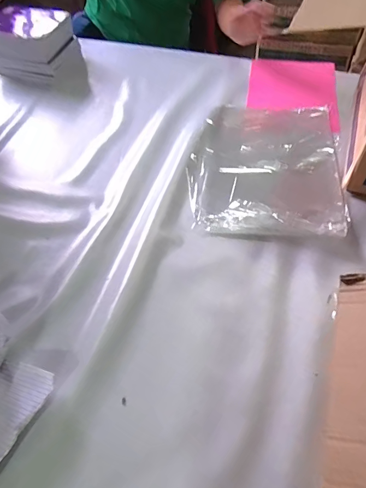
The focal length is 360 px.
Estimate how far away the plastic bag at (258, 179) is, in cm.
75.8
